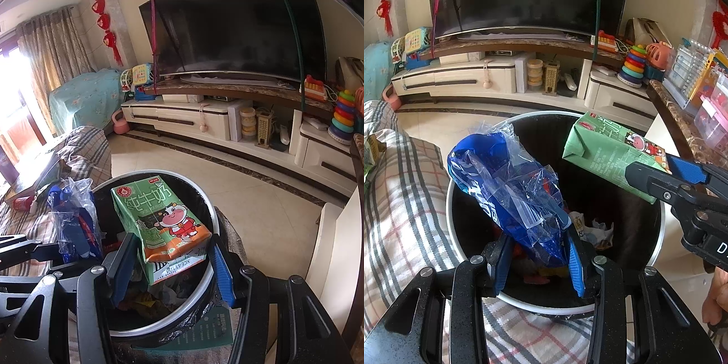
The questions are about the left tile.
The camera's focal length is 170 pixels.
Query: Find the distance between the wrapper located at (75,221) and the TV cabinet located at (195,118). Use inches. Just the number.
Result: 40.3
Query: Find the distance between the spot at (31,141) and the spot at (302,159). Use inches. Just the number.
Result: 128.9
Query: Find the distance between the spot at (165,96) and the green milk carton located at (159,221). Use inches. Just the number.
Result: 48.1
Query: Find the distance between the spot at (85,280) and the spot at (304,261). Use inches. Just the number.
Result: 28.8
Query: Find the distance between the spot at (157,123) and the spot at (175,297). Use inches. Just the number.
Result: 52.1
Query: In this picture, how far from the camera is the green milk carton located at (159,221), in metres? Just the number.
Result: 0.116
